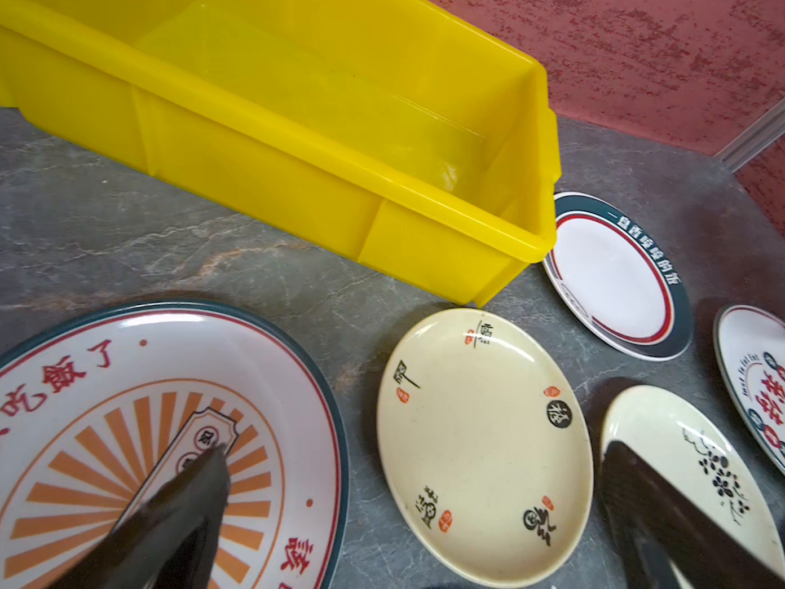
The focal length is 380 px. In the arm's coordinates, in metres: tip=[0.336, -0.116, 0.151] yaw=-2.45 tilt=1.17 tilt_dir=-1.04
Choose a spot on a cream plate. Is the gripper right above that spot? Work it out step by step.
Cream plate: at (484, 444)
Going straight down, the gripper lands at: (321, 521)
Gap right in the picture ≈ 0.103 m
Gap up in the picture ≈ 0.043 m
Picture right, in the arm's axes = (cos(yaw), sin(yaw)) = (cos(-2.45), sin(-2.45)) = (-0.770, -0.638)
Picture up, in the arm's axes = (-sin(yaw), cos(yaw)) = (0.638, -0.770)
Move = gap right · picture right + gap up · picture up = 0.103 · (-0.770, -0.638) + 0.043 · (0.638, -0.770) = (-0.052, -0.099) m
Target = tip + move = (0.336, -0.116) + (-0.052, -0.099) = (0.284, -0.215) m
Distance to move = √((-0.052)² + (-0.099)²) = 0.112 m
Lined up (within 0.02 m)? 0.112 ≥ 0.02, so no
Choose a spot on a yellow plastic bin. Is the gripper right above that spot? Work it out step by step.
Yellow plastic bin: at (191, 42)
Going straight down, the gripper lands at: (321, 521)
Gap right in the picture ≈ -0.169 m
Gap up in the picture ≈ 0.343 m
Picture right, in the arm's axes = (cos(yaw), sin(yaw)) = (cos(-2.45), sin(-2.45)) = (-0.770, -0.638)
Picture up, in the arm's axes = (-sin(yaw), cos(yaw)) = (0.638, -0.770)
Move = gap right · picture right + gap up · picture up = -0.169 · (-0.770, -0.638) + 0.343 · (0.638, -0.770) = (0.349, -0.156) m
Target = tip + move = (0.336, -0.116) + (0.349, -0.156) = (0.685, -0.272) m
Distance to move = √(0.349² + (-0.156)²) = 0.382 m
Lined up (within 0.02 m)? 0.382 ≥ 0.02, so no
